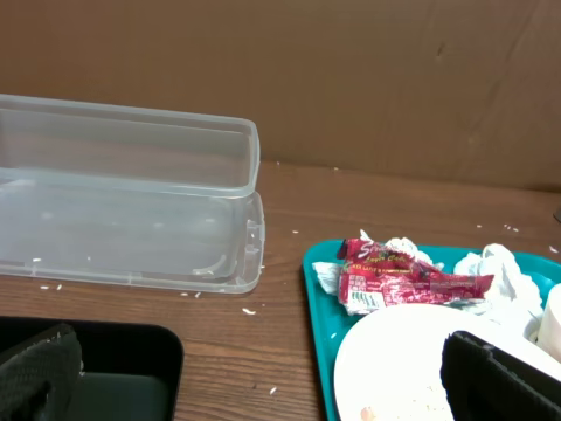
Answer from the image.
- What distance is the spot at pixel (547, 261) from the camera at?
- 0.427 m
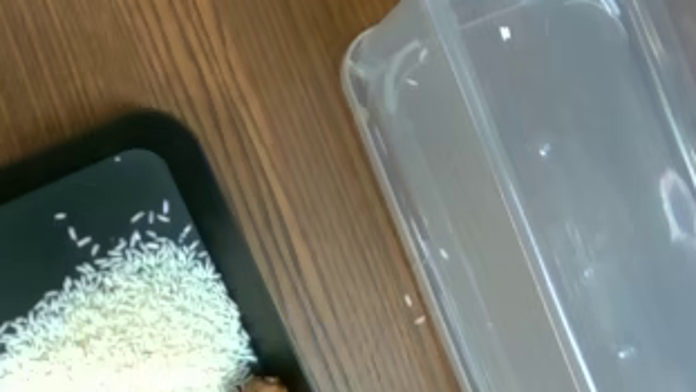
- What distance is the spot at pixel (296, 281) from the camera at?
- 0.354 m
